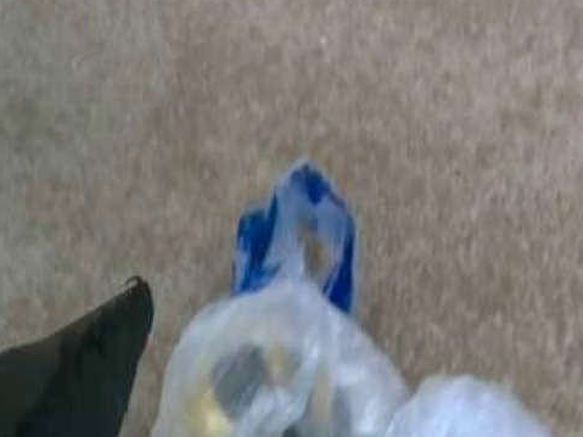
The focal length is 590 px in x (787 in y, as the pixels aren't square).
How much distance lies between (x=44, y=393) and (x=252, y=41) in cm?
22.5

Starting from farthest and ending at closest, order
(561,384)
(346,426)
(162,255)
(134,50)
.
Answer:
(134,50) > (162,255) > (561,384) > (346,426)

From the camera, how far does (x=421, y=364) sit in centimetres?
18.0

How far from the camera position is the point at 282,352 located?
126 millimetres

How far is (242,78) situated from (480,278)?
132 mm

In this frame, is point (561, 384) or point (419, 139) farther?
point (419, 139)

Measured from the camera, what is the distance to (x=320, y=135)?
24.8 cm

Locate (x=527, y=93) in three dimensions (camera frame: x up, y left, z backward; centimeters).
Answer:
(4.1, -10.3, -25.2)

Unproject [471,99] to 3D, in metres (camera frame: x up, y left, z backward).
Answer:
(0.039, -0.078, -0.253)

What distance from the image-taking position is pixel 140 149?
0.837ft

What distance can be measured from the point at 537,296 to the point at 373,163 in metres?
0.075

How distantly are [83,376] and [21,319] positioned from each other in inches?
5.55

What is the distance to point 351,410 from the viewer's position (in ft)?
0.391

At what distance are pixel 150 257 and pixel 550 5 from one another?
0.700 feet

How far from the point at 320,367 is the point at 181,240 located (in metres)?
0.113

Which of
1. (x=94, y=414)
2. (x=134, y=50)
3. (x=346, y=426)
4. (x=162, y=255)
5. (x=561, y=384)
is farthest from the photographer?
(x=134, y=50)

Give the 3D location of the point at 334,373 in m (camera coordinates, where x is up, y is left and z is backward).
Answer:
(-0.025, -0.009, -0.124)

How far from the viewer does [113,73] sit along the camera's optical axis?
0.287 metres

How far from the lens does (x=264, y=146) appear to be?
0.815ft

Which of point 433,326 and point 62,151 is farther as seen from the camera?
point 62,151

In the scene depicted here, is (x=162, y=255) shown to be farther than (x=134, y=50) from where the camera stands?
No

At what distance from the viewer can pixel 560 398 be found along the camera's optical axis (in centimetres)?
17.1

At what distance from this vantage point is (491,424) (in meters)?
0.109
